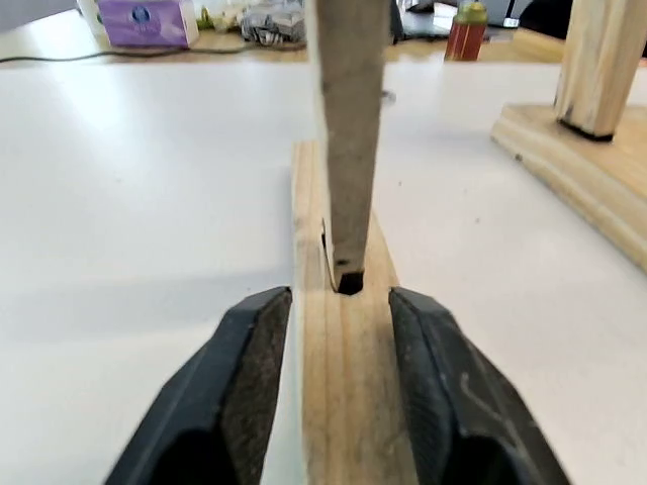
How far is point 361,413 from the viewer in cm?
8.3

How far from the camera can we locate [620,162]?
17.6 centimetres

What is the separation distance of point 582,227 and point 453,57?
0.440 metres

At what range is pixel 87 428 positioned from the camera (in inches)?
3.60

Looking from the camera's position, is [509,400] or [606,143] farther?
[606,143]

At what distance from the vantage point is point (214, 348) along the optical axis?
65 millimetres

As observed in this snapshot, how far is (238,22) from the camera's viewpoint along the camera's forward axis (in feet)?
1.924

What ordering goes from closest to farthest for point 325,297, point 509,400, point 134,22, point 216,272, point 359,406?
point 509,400 → point 359,406 → point 325,297 → point 216,272 → point 134,22

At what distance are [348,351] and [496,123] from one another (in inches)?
9.10

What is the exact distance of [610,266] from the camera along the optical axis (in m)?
0.146

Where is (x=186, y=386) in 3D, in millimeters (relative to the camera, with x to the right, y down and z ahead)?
(-28, 23, 59)

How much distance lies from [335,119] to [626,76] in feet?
0.714

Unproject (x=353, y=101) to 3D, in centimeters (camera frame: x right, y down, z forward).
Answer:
(0.4, -3.2, 5.9)

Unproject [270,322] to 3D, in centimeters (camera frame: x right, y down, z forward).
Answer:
(-1.6, 1.5, 7.9)

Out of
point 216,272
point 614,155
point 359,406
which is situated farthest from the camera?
point 614,155

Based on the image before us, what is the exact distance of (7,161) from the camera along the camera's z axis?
0.650 ft

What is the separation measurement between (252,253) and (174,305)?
0.040 metres

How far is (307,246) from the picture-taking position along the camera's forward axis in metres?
0.125

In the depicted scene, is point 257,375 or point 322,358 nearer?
point 257,375

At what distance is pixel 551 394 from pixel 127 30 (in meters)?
0.698

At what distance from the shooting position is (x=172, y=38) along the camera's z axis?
0.493m

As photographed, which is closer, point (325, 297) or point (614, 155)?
point (325, 297)

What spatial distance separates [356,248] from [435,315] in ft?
0.105
